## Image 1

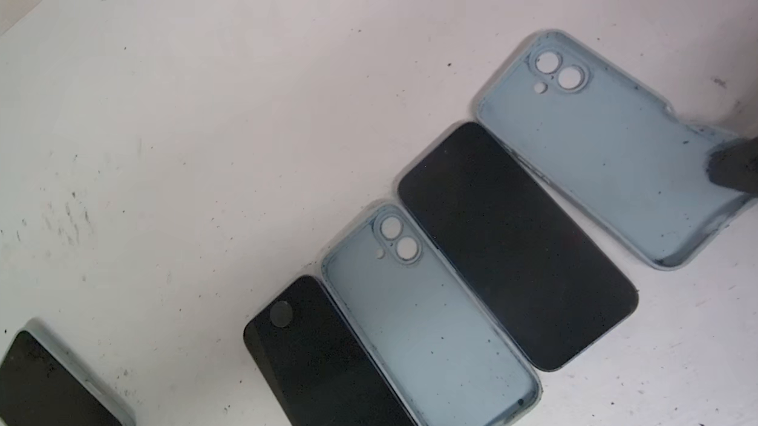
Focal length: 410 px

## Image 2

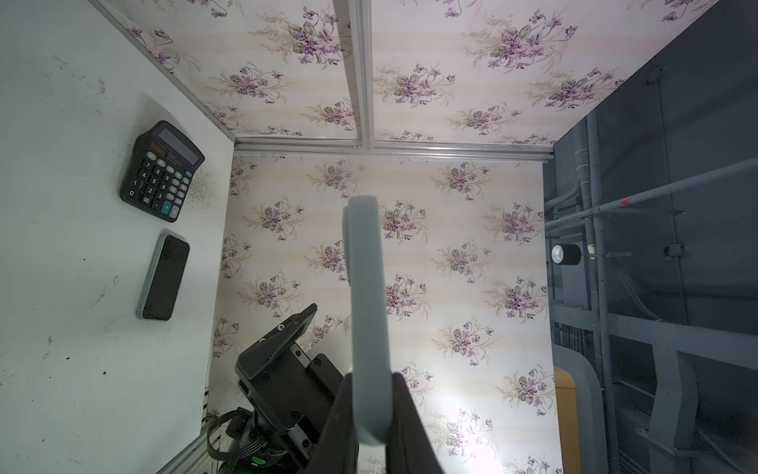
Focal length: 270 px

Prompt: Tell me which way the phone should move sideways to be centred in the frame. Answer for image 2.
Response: right

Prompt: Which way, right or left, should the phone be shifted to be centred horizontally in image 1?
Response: left

